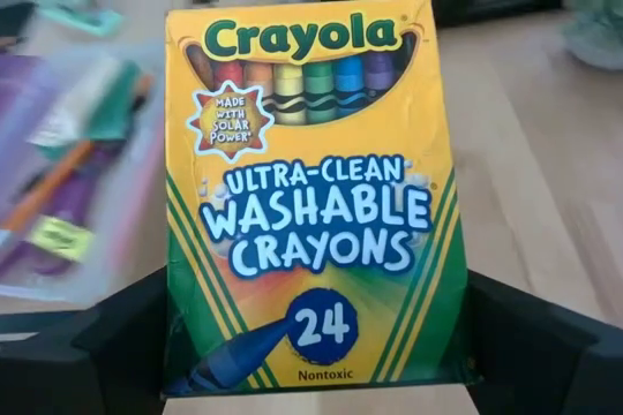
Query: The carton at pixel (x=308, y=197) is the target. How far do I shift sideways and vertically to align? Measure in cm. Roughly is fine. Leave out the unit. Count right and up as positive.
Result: (0, 3)
